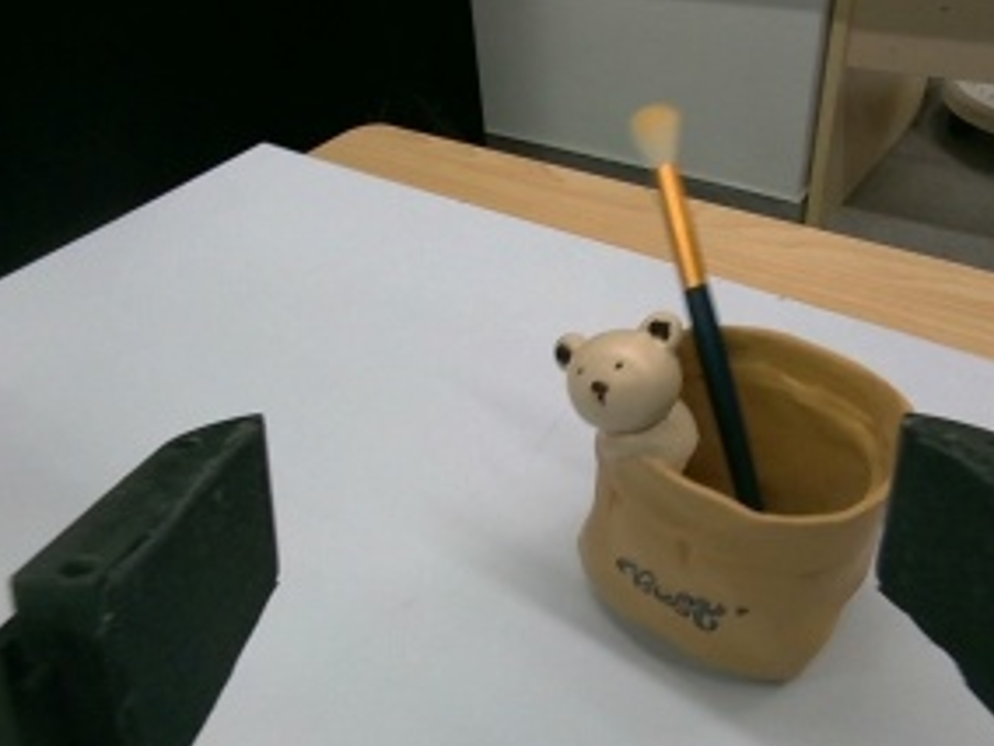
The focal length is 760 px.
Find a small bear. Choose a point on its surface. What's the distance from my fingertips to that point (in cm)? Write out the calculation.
Where the fingertips would meet: pixel (569, 450), depth ≈ 11.2 cm
Small bear: pixel (621, 362), depth ≈ 17.6 cm
Ahead = object depth - fingertip depth = 17.6 - 11.2 = 6.4 cm
Right of the fingertips ≈ 1.7 cm
Down from the fingertips ≈ -1.7 cm
Total distance = √(ahead² + right² + down²) = √(6.4² + 1.7² + (-1.7)²) = 6.8 cm
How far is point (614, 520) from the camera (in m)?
0.21
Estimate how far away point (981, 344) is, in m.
0.34
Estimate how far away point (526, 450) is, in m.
0.30
